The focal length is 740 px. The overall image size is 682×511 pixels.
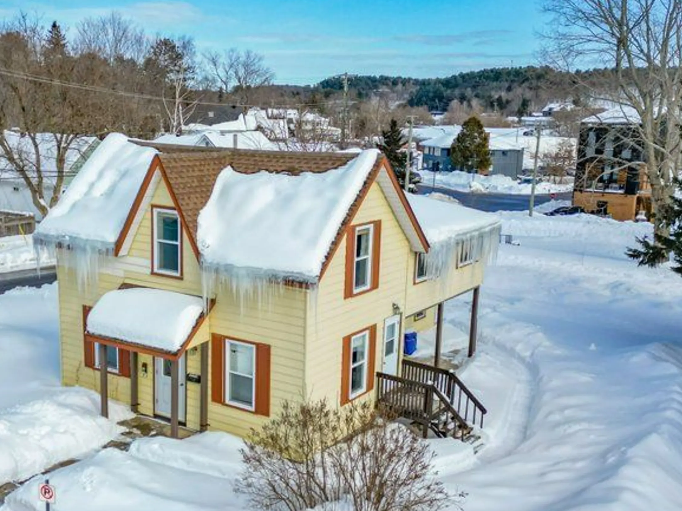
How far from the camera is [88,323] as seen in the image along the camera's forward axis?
15714 mm

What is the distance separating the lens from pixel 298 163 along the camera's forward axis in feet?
55.1

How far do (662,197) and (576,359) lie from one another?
18.5 metres

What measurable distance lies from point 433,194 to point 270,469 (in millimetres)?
53547

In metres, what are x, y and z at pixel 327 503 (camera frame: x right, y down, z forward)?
(-0.23, 3.95, 11.74)

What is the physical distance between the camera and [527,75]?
49.9 metres

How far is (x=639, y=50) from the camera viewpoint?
3740 centimetres

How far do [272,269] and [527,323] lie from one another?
15209 millimetres

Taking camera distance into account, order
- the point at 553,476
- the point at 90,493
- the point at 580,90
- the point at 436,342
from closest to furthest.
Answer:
the point at 90,493, the point at 553,476, the point at 436,342, the point at 580,90

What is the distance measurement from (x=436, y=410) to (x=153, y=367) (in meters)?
6.60

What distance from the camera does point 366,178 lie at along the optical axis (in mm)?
15823

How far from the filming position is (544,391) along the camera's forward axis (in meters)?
20.3

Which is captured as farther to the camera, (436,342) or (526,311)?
(526,311)

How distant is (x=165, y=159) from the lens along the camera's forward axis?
1579 centimetres

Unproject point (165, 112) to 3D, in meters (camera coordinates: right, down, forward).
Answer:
(-15.69, -12.77, 64.64)

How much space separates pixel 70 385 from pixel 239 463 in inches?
239

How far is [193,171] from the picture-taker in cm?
1630

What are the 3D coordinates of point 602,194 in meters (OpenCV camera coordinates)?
(19.55, -4.54, 59.66)

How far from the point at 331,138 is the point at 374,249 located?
46.5m

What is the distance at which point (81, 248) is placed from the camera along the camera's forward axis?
1686 cm

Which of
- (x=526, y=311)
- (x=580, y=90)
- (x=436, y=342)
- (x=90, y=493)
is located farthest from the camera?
(x=580, y=90)

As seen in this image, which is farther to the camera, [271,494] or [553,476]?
[553,476]

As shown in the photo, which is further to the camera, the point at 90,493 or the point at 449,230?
the point at 449,230
